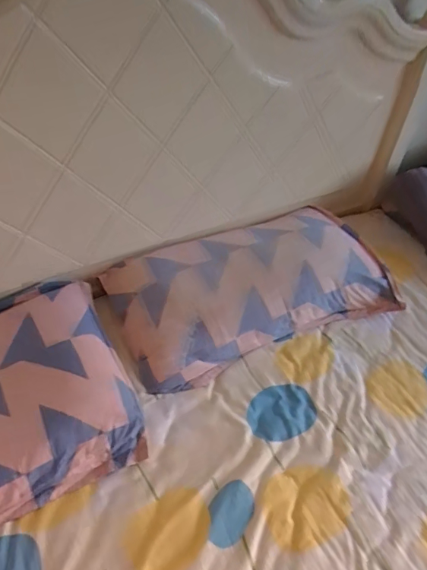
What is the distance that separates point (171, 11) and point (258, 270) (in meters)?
0.54

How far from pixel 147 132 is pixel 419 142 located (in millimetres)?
865

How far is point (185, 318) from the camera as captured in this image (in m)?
0.99

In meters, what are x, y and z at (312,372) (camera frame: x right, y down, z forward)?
(0.221, 0.194, 1.009)

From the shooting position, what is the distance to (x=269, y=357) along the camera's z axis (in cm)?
102.0

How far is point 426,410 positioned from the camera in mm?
959

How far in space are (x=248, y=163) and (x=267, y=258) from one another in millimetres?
241

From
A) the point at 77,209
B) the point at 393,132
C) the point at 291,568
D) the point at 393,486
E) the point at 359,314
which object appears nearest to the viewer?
the point at 291,568

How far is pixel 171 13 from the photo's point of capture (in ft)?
2.43

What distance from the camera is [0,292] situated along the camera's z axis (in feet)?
3.19

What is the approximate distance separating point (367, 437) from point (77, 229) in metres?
0.75

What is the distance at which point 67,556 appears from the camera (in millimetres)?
730

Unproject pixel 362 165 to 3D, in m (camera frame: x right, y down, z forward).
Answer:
(0.427, -0.342, 1.294)

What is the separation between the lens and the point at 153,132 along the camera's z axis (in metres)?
0.93

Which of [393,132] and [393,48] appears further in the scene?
[393,132]

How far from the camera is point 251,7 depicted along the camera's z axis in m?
0.82

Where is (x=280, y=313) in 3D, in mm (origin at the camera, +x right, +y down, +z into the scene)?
(153, 65, 1028)

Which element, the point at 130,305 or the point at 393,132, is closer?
the point at 130,305

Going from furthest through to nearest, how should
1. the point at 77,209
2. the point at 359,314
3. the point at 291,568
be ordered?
the point at 359,314
the point at 77,209
the point at 291,568

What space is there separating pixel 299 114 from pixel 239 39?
0.27 m

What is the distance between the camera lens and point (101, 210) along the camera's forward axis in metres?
1.00

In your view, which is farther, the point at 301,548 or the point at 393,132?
the point at 393,132

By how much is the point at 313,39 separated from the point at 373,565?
1.00 m
